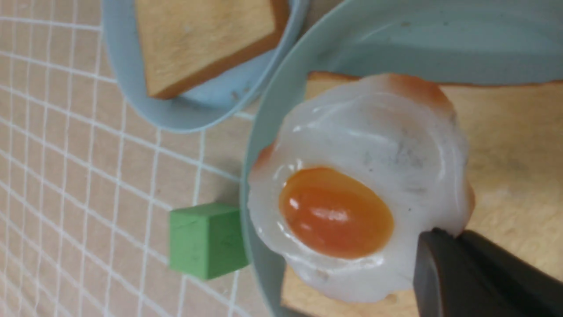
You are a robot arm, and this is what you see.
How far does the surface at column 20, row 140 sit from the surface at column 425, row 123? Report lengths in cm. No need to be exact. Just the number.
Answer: 50
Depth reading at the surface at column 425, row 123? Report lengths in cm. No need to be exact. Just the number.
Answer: 10
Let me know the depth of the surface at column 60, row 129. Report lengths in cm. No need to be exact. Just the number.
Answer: 39
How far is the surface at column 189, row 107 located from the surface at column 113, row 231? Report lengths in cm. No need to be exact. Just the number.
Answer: 15
